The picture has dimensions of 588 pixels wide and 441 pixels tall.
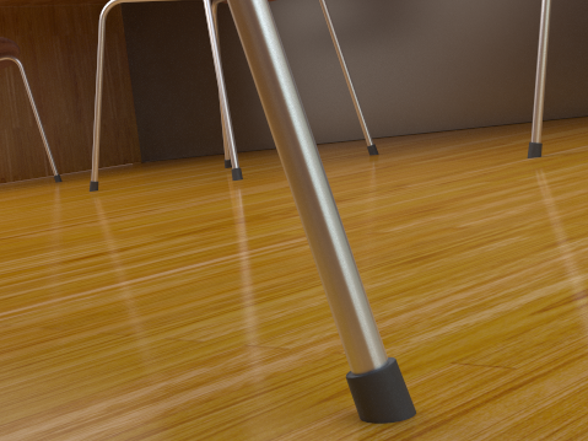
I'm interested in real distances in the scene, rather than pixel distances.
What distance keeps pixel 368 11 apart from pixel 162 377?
8.62ft

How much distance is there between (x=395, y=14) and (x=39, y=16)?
1236 millimetres

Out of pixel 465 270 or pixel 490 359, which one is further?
pixel 465 270

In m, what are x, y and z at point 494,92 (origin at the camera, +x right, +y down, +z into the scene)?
(0.50, -0.32, 2.74)

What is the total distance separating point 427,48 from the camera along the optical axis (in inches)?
112

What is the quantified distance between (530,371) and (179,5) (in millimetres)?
3241

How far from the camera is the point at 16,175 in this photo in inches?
134

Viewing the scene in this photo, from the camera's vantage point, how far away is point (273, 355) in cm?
45

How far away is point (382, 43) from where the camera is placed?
2957 millimetres

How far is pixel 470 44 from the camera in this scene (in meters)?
2.77

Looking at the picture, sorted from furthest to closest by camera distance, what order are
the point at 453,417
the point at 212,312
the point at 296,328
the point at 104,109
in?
the point at 104,109, the point at 212,312, the point at 296,328, the point at 453,417

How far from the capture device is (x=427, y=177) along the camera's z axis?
4.31ft

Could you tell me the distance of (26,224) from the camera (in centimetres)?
141

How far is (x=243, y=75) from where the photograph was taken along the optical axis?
11.0 feet

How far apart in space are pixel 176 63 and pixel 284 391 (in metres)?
3.24

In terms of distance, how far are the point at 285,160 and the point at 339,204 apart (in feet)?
2.52

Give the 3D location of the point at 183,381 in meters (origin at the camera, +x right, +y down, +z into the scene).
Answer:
(-0.04, 0.06, 0.42)

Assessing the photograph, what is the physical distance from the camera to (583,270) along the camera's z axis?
553 mm

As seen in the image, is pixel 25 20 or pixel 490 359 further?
pixel 25 20

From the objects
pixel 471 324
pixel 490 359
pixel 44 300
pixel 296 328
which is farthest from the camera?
pixel 44 300

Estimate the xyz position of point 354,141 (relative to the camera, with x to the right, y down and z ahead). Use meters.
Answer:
(0.16, -0.22, 2.98)

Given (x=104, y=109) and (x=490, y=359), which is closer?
(x=490, y=359)

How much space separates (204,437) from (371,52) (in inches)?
107
